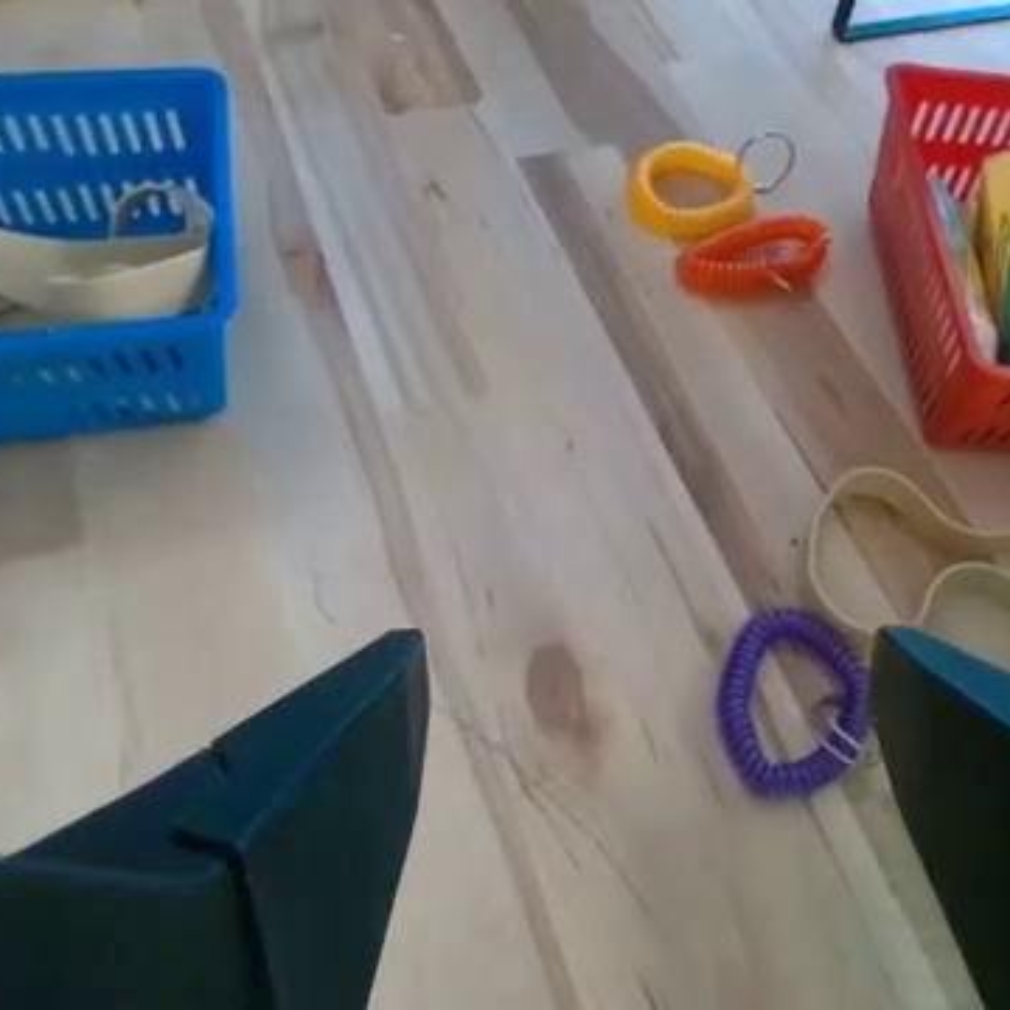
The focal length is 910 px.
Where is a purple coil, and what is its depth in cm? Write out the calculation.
Position in the image: (784, 781)
Edges: (792, 610), (792, 798)
Apparent size = 798 − 610 = 188 px
Physical size ≈ 5.5 cm
Depth = focal length × physical size ÷ apparent size = 910 × 5.5 ÷ 188 = 26.6 cm
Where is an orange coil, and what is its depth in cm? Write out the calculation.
Position in the image: (736, 265)
Edges: (680, 256), (826, 256)
Apparent size = 826 − 680 = 146 px
Physical size ≈ 5.8 cm
Depth = focal length × physical size ÷ apparent size = 910 × 5.8 ÷ 146 = 36.2 cm
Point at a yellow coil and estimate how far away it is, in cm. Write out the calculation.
Position in the image: (680, 158)
Edges: (629, 192), (753, 192)
Apparent size = 753 − 629 = 124 px
Physical size ≈ 5.1 cm
Depth = focal length × physical size ÷ apparent size = 910 × 5.1 ÷ 124 = 37.4 cm
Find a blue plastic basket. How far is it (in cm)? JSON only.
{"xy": [23, 144], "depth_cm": 29.7}
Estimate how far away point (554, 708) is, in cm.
25.8
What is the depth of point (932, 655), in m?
0.10
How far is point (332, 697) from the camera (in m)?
0.08
